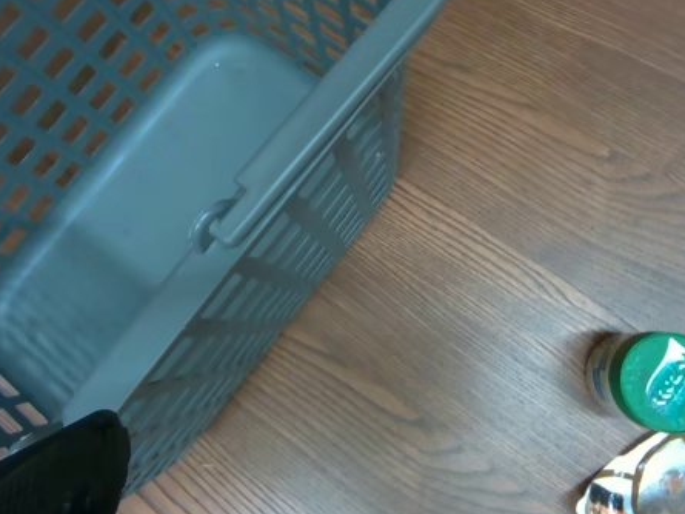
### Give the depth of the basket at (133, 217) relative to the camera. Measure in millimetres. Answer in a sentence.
It's 455 mm away.

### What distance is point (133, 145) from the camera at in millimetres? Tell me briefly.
466 mm from the camera.

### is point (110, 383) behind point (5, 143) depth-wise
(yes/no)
no

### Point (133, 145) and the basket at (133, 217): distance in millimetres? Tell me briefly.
~66 mm

